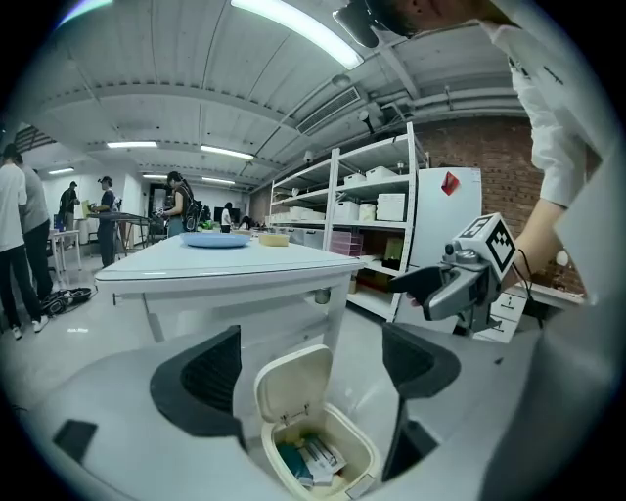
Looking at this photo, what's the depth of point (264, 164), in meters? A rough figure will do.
Looks like 3.99 meters.
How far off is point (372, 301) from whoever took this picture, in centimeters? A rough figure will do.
Its depth is about 156 centimeters.
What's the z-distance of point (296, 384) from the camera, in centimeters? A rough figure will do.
It's about 26 centimeters away.
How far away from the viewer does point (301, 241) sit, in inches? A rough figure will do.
Looks like 89 inches.
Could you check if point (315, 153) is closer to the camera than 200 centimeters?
no
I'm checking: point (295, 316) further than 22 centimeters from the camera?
yes
